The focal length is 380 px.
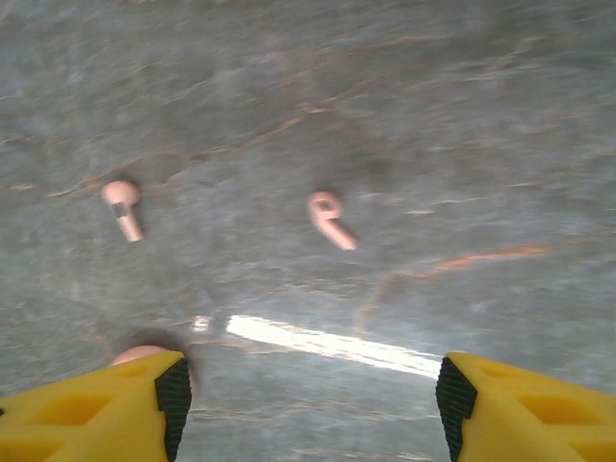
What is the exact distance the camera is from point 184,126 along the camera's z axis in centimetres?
19.4

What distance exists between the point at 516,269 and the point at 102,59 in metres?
0.237

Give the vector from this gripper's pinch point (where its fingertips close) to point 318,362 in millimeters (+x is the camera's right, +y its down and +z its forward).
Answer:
(3, 38, 110)

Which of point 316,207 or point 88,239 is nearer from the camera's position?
point 316,207

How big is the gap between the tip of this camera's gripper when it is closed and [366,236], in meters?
0.105

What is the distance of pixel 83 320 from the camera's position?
0.218m

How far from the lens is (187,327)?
0.210 meters

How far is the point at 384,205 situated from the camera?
0.614ft

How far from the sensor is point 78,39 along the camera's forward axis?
0.195 meters

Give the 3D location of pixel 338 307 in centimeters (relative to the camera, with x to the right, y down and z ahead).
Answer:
(1.4, 4.2, 19.7)

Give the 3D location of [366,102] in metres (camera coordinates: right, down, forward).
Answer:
(0.026, -0.061, 0.181)

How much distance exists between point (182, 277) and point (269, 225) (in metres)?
0.058

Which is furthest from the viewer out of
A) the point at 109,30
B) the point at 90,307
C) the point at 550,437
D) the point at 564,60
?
the point at 90,307

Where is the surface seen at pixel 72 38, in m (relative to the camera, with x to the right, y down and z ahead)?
(-0.125, -0.099, 0.195)

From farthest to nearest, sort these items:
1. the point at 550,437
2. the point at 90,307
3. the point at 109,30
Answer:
the point at 90,307 → the point at 109,30 → the point at 550,437

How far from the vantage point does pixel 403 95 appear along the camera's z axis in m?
0.179

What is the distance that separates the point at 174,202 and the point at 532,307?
191mm

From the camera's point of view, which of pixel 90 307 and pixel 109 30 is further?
pixel 90 307

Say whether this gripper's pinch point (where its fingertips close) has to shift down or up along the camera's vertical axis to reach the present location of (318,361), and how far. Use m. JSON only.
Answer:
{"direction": "down", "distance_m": 0.037}

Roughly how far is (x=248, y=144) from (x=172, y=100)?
4.6 cm

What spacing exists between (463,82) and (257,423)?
0.210m

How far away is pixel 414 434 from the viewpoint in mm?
202

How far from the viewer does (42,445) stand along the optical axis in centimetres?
5.7

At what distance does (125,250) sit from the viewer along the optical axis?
208 millimetres

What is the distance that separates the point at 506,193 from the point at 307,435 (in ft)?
0.547

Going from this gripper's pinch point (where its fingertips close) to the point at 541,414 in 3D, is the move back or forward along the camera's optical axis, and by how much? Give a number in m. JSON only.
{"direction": "back", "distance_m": 0.023}

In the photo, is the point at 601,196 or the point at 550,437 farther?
the point at 601,196
